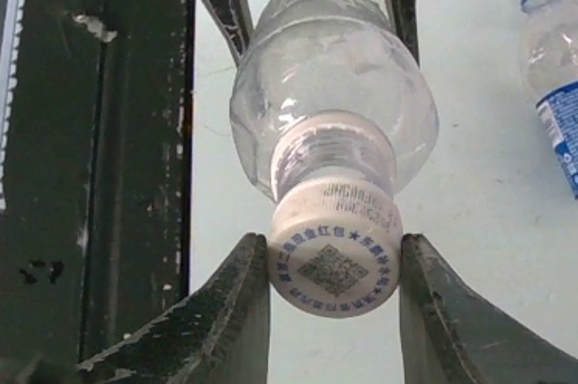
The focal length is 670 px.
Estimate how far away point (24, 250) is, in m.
0.429
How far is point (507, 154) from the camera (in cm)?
48.9
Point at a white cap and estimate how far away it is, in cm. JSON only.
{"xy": [335, 231], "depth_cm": 13.1}
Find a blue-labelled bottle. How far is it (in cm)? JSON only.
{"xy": [577, 87], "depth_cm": 46.0}
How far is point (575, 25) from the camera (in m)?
0.475
